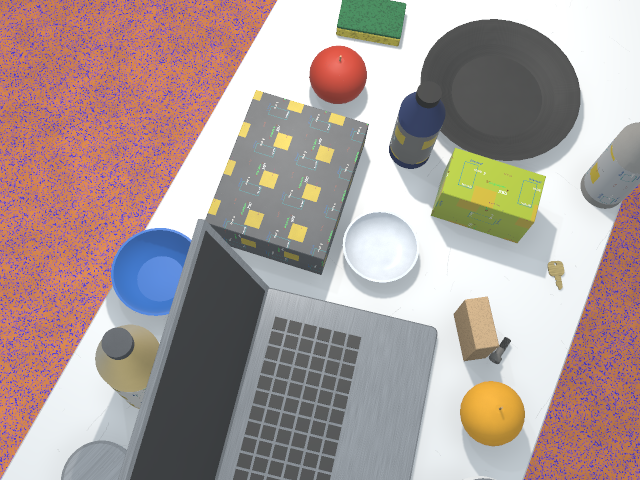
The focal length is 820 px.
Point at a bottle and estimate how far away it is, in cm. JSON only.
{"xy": [417, 126], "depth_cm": 102.1}
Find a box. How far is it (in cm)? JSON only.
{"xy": [488, 196], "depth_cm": 103.2}
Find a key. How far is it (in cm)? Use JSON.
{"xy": [556, 272], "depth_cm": 108.4}
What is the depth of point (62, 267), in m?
1.765
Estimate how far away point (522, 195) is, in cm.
103.5
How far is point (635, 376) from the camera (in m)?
1.747
